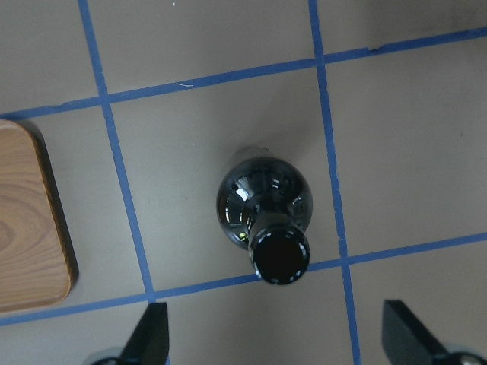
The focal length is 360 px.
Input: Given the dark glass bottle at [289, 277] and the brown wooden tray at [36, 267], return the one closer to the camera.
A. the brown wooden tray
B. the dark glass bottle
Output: B. the dark glass bottle
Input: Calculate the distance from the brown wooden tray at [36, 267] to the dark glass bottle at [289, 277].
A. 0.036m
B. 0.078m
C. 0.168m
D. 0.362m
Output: D. 0.362m
